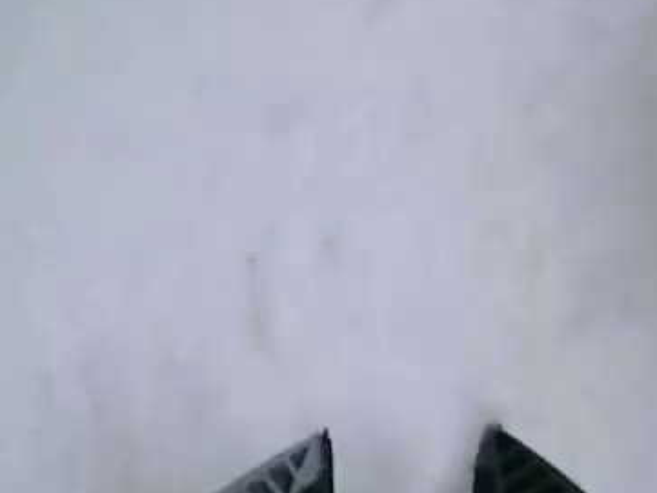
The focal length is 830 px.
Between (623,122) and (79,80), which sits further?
(79,80)

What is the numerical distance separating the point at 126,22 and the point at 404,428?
0.425 ft

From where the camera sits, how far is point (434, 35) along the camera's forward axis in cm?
18.6

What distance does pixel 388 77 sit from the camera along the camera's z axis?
18.7 centimetres

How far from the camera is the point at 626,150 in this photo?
0.531 feet

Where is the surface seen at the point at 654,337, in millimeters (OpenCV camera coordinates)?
(58, 16, 144)

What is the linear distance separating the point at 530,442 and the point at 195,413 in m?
0.069

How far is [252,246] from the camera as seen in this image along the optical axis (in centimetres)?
18.2

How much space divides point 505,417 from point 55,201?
12.1 centimetres

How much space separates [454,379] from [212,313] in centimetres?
5.5

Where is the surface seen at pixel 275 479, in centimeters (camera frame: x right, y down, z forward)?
(-0.8, 3.3, 11.6)

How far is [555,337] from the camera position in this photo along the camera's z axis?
15.1 cm

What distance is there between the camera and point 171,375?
0.177 metres

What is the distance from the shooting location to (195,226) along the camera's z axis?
0.188m

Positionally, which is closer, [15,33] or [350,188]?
[350,188]

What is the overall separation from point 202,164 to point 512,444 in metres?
0.104

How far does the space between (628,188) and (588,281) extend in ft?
0.066

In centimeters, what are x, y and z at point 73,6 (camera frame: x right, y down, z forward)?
(-6.7, -6.3, 22.7)

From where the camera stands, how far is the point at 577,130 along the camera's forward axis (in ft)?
0.547

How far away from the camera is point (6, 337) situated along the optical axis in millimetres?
196

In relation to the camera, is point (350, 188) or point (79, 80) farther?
point (79, 80)
